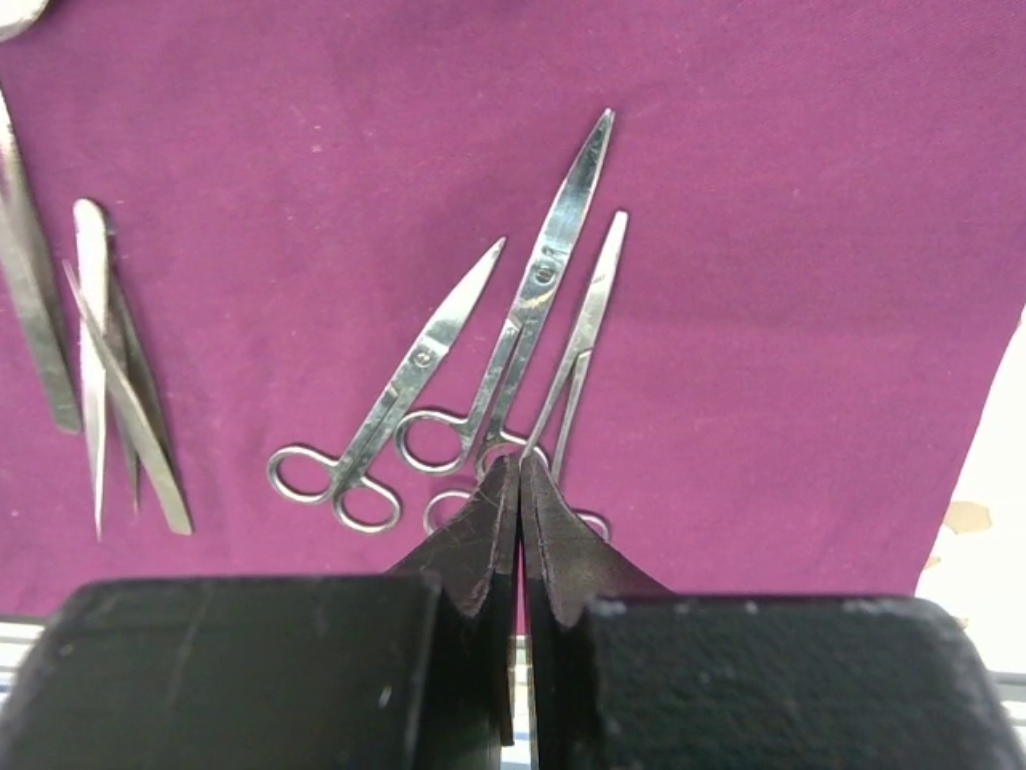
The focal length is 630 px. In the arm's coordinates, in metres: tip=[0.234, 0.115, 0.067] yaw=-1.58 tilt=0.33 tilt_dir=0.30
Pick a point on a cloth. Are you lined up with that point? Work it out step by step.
Cloth: at (305, 164)
Where the gripper would land: (540, 354)
Offset right in the image ≈ -0.064 m
Offset up in the image ≈ 0.056 m
Image right, in the arm's axes = (cos(yaw), sin(yaw)) = (cos(-1.58), sin(-1.58)) = (-0.009, -1.000)
Image up, in the arm's axes = (-sin(yaw), cos(yaw)) = (1.000, -0.009)
Move = offset right × image right + offset up × image up = -0.064 × (-0.009, -1.000) + 0.056 × (1.000, -0.009) = (0.057, 0.063) m
New position = tip + move = (0.234, 0.115) + (0.057, 0.063) = (0.291, 0.178) m
Length of the move = √(0.057² + 0.063²) = 0.085 m
Lined up (within 0.02 m)? 0.085 ≥ 0.02, so no
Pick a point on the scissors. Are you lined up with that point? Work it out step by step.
Scissors: at (347, 472)
Where the gripper would land: (540, 354)
Offset right in the image ≈ -0.071 m
Offset up in the image ≈ -0.055 m
Image right, in the arm's axes = (cos(yaw), sin(yaw)) = (cos(-1.58), sin(-1.58)) = (-0.009, -1.000)
Image up, in the arm's axes = (-sin(yaw), cos(yaw)) = (1.000, -0.009)
Move = offset right × image right + offset up × image up = -0.071 × (-0.009, -1.000) + (-0.055) × (1.000, -0.009) = (-0.054, 0.071) m
New position = tip + move = (0.234, 0.115) + (-0.054, 0.071) = (0.180, 0.186) m
Length of the move = √((-0.054)² + 0.071²) = 0.089 m
Lined up (within 0.02 m)? 0.089 ≥ 0.02, so no
